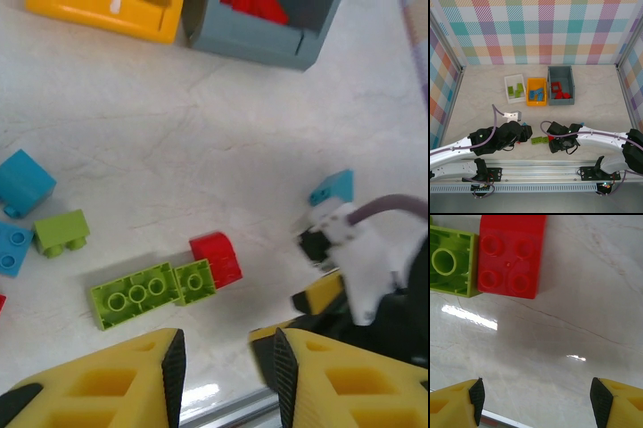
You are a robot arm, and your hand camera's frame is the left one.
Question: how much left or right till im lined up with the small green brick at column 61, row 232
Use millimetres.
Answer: left: 112

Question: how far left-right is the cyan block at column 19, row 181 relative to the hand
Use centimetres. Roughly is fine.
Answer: left: 14

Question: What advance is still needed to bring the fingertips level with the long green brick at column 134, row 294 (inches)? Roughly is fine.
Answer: 6

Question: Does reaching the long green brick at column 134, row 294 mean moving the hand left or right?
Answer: left

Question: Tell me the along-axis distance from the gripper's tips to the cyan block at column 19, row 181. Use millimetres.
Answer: 150

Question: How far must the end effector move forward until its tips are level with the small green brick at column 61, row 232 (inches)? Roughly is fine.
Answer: 5

